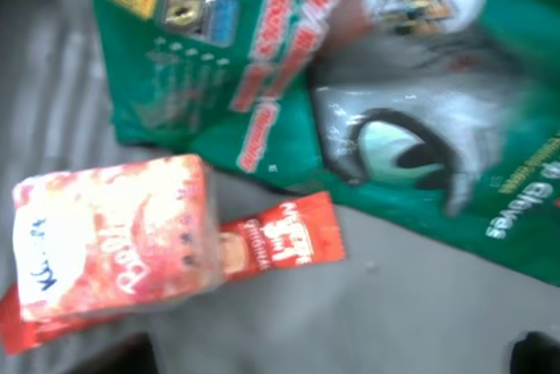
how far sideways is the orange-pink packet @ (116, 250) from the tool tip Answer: 8.4 cm left
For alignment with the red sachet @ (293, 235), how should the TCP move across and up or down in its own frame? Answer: 2.0 cm left; 2.5 cm down
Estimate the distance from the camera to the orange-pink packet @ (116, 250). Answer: About 16.0 cm
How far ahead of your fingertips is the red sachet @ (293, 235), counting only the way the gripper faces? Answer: About 9.7 cm
